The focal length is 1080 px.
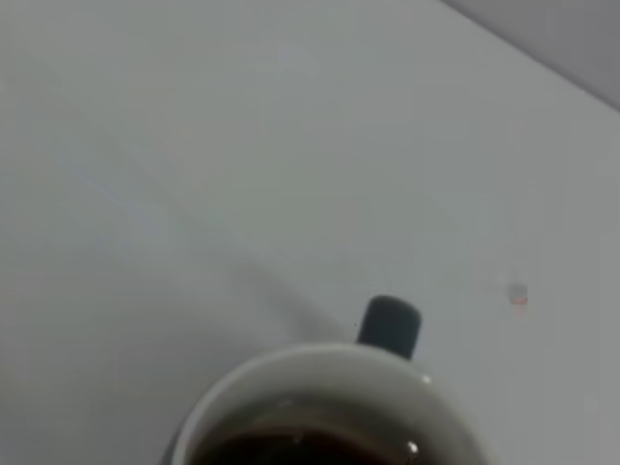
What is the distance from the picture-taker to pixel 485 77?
0.465m

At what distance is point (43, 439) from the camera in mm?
332

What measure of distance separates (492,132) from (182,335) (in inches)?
6.42

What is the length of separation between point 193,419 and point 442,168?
206mm

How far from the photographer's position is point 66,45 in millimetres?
433

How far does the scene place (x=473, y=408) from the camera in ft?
1.209

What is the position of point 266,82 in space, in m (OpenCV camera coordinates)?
(-0.018, -0.062, 0.441)

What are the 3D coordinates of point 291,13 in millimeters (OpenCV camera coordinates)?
(-8, -96, 469)

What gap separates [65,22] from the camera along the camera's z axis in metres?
0.440

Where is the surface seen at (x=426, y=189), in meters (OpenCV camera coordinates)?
(0.045, -0.017, 0.422)

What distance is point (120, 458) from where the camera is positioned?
0.334 m

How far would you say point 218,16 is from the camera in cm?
45.9

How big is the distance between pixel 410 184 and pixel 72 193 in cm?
13.0

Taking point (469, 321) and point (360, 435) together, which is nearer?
point (360, 435)

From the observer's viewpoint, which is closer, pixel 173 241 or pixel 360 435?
pixel 360 435

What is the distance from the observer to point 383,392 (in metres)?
0.275

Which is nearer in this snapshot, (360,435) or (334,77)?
(360,435)

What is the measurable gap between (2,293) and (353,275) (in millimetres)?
124

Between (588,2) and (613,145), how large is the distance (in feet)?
0.198

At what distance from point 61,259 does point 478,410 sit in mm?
152

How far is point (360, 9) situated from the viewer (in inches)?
18.79
